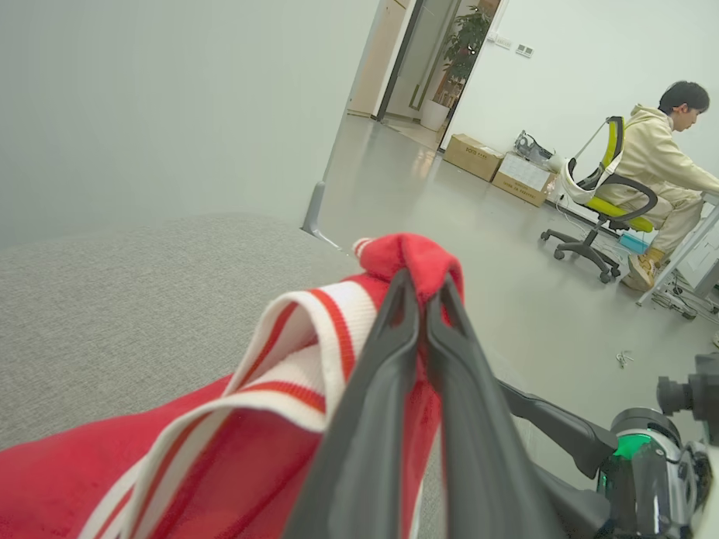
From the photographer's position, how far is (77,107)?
603 mm

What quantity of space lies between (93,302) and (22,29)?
17.35 inches

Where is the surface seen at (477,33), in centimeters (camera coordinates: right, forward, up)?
(124.6, 381.8, 251.8)

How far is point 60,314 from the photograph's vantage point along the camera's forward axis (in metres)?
0.299

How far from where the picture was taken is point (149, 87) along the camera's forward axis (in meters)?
0.667

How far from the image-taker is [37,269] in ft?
1.100

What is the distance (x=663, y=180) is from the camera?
185.7cm

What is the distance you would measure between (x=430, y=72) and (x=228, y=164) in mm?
4123

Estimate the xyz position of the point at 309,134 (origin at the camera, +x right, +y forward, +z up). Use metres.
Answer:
(-0.131, 1.038, 0.364)

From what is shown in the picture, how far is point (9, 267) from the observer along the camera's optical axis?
32.6cm

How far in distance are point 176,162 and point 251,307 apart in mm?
539

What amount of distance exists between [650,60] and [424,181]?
214.7 cm

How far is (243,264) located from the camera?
44.2 centimetres

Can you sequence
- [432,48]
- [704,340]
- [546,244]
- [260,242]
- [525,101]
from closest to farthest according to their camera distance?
[260,242] < [704,340] < [546,244] < [525,101] < [432,48]

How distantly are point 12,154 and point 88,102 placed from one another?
12.7cm

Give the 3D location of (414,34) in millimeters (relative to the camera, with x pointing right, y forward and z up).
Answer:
(558, 3741, 2401)

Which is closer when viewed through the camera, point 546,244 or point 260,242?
point 260,242

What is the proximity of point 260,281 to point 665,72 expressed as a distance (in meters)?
3.815

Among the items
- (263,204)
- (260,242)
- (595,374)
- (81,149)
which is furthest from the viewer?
(595,374)

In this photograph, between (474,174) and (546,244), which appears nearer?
(546,244)

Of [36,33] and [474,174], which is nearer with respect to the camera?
[36,33]

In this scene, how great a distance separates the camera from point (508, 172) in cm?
337.1

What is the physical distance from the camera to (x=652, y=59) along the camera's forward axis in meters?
2.718
